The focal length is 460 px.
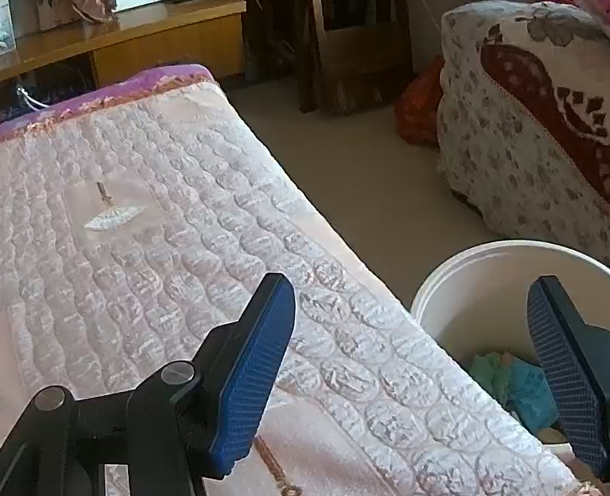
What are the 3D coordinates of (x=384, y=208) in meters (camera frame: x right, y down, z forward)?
(0.202, -0.101, 1.171)

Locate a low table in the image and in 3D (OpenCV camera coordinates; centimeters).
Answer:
[63, 284], at (-23.2, 4.2, 40.1)

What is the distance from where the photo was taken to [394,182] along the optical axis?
4.081ft

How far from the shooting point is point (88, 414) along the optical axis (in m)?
0.081

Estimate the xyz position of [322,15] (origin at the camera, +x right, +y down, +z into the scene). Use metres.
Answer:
(0.034, -0.750, 1.382)

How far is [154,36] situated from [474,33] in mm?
1018

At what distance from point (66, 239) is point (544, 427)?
600 mm

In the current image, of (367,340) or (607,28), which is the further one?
(607,28)

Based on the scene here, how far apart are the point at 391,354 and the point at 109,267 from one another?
0.268m

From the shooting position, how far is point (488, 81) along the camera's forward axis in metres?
0.821

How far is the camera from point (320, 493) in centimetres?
25.1

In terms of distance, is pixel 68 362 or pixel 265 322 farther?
pixel 68 362

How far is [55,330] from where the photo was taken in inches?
14.14

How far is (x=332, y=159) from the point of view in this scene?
4.478ft

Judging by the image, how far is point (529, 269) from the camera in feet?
1.674

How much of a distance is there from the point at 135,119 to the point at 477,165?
728 millimetres

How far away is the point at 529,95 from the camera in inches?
27.97

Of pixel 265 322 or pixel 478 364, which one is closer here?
pixel 265 322
